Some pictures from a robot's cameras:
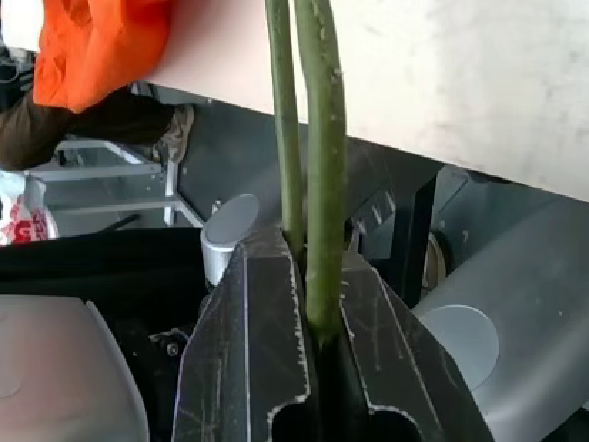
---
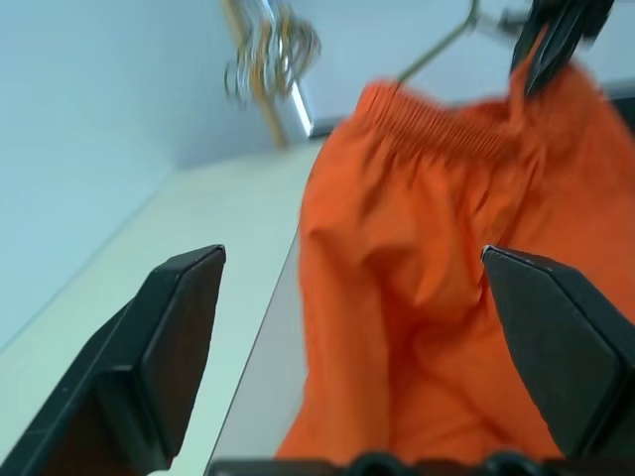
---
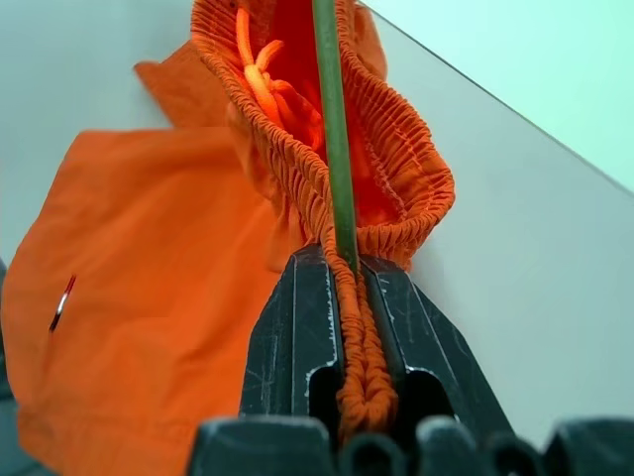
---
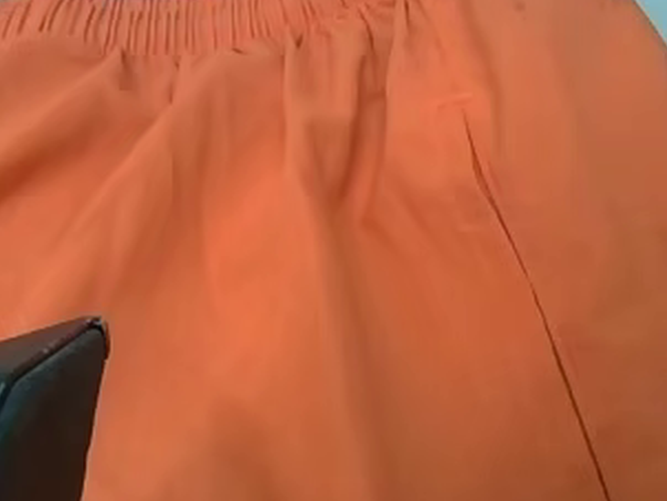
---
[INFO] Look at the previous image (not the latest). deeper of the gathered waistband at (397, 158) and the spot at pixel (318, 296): gathered waistband at (397, 158)
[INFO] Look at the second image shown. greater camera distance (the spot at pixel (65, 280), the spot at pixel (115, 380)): spot at pixel (65, 280)
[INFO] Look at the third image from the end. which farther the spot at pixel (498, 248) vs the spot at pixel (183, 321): spot at pixel (498, 248)
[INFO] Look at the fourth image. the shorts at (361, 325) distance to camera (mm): 183
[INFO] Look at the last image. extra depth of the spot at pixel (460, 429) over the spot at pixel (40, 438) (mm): 91
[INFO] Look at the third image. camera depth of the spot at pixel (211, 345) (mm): 220
